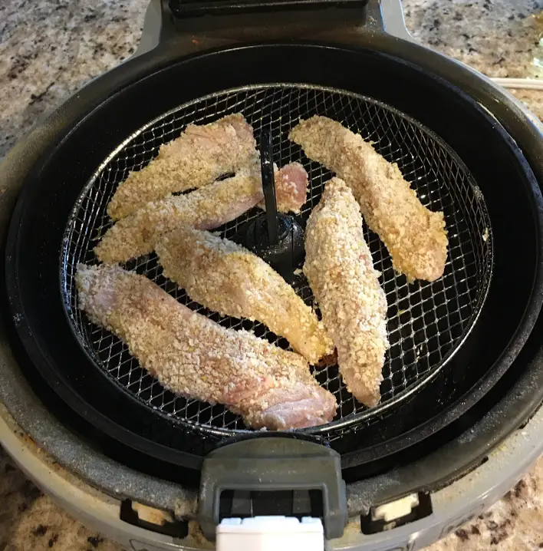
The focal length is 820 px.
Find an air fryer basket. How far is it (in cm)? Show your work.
Pixel: (409, 305)
Edges: (63, 246), (489, 246)
Apparent size = 489 - 63 = 426 px
Physical size ~ 24.2 cm
Distance = focal length * physical size / apparent size = 820 * 24.2 / 426 = 46.6 cm
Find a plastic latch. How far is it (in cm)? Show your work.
Pixel: (273, 478)
Edges: (201, 478), (343, 483)
Apparent size = sqrt((343 - 201)**2 + (483 - 478)**2) = 142 px
Physical size ~ 5.8 cm
Distance = focal length * physical size / apparent size = 820 * 5.8 / 142 = 33.5 cm
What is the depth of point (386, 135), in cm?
50.5
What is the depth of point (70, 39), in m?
0.603
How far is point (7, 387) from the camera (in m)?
0.374
